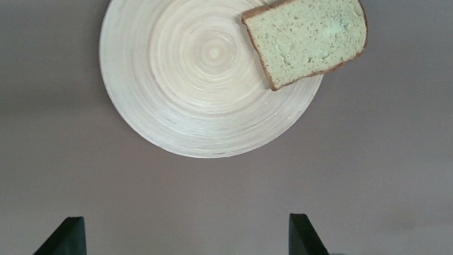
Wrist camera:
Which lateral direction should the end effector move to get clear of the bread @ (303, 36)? Left
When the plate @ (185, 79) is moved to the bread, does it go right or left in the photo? Right
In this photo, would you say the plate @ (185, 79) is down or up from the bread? Down
